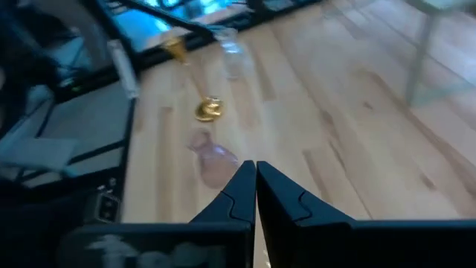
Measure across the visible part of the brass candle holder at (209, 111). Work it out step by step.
Actual size ≈ 16.5 cm
Edges: (176, 37), (213, 120)
Apparent size = √((213 - 176)² + (120 - 37)²) = 91 px
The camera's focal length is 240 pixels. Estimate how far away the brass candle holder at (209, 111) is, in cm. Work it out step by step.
Distance from the camera = focal length × actual size / apparent size = 240 × 16.5 / 91 = 43.5 cm
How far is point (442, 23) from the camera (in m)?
0.45
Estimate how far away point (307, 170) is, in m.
0.36
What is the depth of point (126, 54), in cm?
62.9
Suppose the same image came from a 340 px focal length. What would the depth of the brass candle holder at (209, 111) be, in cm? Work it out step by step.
Distance from the camera = focal length × actual size / apparent size = 340 × 16.5 / 91 = 61.6 cm
